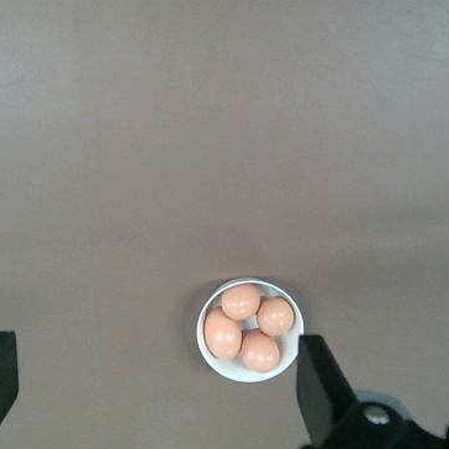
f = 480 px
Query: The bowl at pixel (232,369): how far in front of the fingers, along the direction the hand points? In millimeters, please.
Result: Roughly 350 millimeters.
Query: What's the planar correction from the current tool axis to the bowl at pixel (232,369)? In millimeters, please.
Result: Shift 59 millimeters to the right and 206 millimeters down.
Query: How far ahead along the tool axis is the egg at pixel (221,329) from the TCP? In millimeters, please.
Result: Still 348 millimeters.
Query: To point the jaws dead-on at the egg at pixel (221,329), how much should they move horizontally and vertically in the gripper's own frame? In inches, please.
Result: To line the gripper up with the egg at pixel (221,329) in its own frame, it should move 1.8 inches to the right and 6.2 inches down.
